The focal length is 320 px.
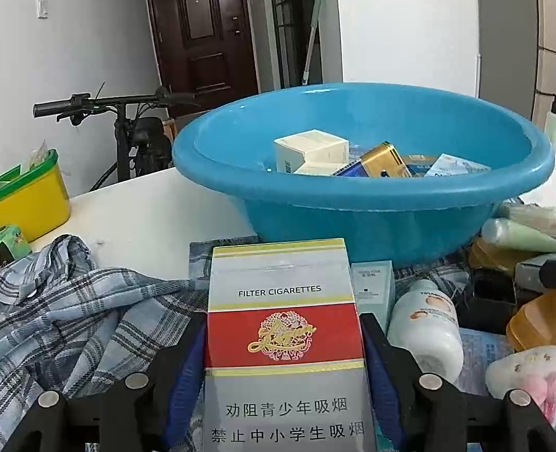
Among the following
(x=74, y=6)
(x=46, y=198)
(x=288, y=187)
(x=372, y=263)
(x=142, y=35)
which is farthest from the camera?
(x=142, y=35)

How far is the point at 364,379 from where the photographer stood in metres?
0.093

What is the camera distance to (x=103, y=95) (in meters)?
1.526

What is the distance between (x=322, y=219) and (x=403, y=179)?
0.187ft

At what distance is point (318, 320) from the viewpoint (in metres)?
0.107

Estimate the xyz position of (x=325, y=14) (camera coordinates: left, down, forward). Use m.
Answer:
(-0.242, -1.107, 1.378)

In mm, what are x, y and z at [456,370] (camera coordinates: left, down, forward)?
(-79, 63, 113)

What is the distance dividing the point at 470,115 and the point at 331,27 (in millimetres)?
1378

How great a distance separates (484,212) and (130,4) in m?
3.212

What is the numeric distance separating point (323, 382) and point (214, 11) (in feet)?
13.646

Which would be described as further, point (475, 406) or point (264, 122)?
point (264, 122)

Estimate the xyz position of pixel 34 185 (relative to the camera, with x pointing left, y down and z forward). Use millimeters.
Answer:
(306, -53, 311)

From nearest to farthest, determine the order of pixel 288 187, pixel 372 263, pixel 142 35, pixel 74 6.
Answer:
pixel 288 187
pixel 372 263
pixel 74 6
pixel 142 35

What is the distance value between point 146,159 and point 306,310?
1.300m

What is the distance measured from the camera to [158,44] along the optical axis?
10.655 feet

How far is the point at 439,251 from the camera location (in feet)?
0.643

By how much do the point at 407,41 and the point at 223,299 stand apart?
5.665 feet

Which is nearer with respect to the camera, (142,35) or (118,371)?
(118,371)

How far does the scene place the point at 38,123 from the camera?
82.3 centimetres

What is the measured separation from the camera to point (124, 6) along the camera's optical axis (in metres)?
1.961

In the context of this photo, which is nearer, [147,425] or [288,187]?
[147,425]

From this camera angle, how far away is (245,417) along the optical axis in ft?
0.287

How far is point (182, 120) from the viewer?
364.4 cm
